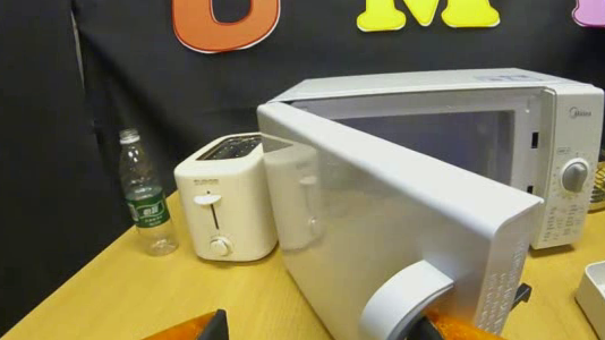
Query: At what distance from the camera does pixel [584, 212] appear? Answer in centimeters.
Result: 35.8
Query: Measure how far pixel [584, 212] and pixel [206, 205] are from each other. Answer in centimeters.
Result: 49.7
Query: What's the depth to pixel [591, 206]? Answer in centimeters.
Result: 45.0
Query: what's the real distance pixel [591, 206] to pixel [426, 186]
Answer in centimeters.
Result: 52.7
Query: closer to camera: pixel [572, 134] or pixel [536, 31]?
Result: pixel [572, 134]
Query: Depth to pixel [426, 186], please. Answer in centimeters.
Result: 13.8
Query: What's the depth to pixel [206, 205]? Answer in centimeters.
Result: 46.5
